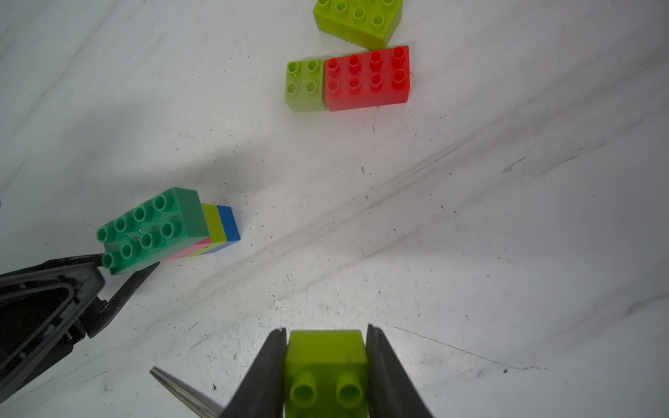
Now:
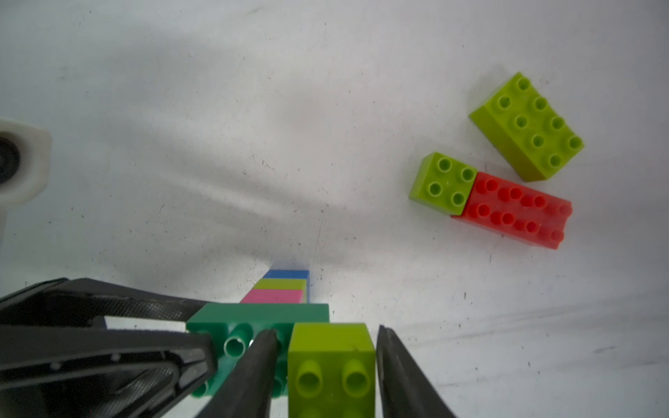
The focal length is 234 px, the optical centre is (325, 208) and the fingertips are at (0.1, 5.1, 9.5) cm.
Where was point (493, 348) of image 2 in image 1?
[402, 205]
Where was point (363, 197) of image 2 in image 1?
[260, 127]
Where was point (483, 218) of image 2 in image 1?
[334, 92]
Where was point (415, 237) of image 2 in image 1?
[306, 139]
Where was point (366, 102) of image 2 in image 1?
[243, 59]
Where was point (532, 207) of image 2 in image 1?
[371, 64]
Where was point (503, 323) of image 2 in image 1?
[405, 179]
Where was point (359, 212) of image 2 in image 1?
[260, 140]
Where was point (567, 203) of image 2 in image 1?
[401, 48]
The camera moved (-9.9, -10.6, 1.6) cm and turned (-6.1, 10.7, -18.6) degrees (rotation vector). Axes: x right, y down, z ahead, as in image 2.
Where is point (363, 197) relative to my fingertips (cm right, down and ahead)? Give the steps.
Same point in image 1: (260, 127)
Lens distortion: small
Without the rotation = (260, 127) rotated by (6.1, -10.7, 18.6) degrees = (244, 66)
Disparity in y = 66 - 197 = -131 px
Pixels from centre = 66 - 208 = -142 px
Depth = (focal length * move down - pixels from centre * move ahead) / disparity = (234 * (-10.6) - (-142) * 1.6) / (-131) = (-2480.4 - (-227.2)) / (-131) = -2253.2 / (-131) = 17.2 cm
Right of the camera = (x - centre x) * depth / focal length = (363 - 325) * 17.2 / 234 = 2.8 cm
Down from the camera = (y - centre y) * depth / focal length = (197 - 208) * 17.2 / 234 = -0.8 cm
Offset = (right, down, depth) - fingertips = (2.8, -0.8, 17.2) - (0.1, 5.1, 9.5) = (2.7, -5.9, 7.7) cm
Between the fingers? no
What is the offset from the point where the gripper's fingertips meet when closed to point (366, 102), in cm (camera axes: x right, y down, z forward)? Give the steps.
Same point in image 1: (243, 59)
Lens distortion: small
Without the rotation = (243, 59) rotated by (6.1, -10.7, 18.6) degrees = (248, -21)
Disparity in y = -21 - 102 = -123 px
Pixels from centre = -21 - 208 = -229 px
Depth = (focal length * move down - pixels from centre * move ahead) / disparity = (234 * (-10.6) - (-229) * 1.6) / (-123) = (-2480.4 - (-366.4)) / (-123) = -2114 / (-123) = 17.2 cm
Right of the camera: about 3.0 cm
Down from the camera: about -7.3 cm
Offset = (right, down, depth) - fingertips = (3.0, -7.3, 17.2) - (0.1, 5.1, 9.5) = (2.9, -12.4, 7.7) cm
Between the fingers? no
